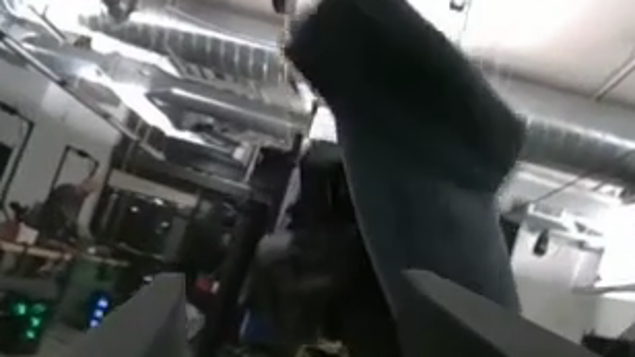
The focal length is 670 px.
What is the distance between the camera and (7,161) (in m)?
5.267

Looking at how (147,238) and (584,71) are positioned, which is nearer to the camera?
(584,71)

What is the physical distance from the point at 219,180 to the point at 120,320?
5666 millimetres

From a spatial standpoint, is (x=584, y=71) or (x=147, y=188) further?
(x=147, y=188)

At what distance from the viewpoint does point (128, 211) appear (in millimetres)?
5487

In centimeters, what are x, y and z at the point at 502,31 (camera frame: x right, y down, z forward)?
(112.7, -91.3, 435.9)

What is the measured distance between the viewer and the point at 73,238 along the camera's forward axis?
535.4cm

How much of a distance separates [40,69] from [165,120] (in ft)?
3.828

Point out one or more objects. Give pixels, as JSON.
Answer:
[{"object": "lifted hat", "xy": [405, 151]}]

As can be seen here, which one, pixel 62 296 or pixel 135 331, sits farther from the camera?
pixel 62 296

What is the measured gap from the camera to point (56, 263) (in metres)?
5.308

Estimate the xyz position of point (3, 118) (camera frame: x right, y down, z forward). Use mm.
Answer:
(-2629, -501, 5284)

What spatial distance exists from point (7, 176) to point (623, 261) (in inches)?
192.59

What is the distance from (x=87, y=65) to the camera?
5.583 metres

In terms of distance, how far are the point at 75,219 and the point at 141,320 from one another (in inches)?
223.16

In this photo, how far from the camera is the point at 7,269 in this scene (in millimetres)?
5167

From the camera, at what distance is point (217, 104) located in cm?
576.4

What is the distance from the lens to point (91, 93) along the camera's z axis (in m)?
5.571
